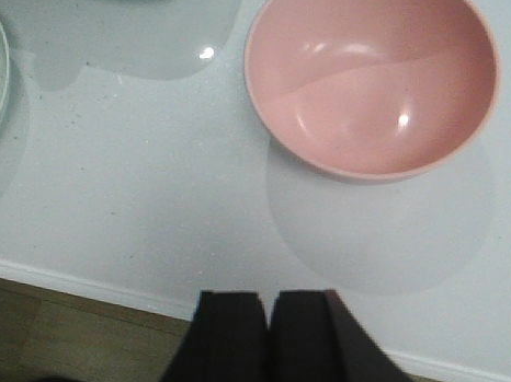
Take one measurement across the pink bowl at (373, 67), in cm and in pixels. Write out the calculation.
Real size ~ 13.8 cm
Opposite edges: (245, 68), (497, 68)
Size in the image = 497 - 245 = 252 px
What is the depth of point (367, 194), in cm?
32.5
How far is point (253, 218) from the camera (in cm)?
32.2
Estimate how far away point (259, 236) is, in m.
0.319
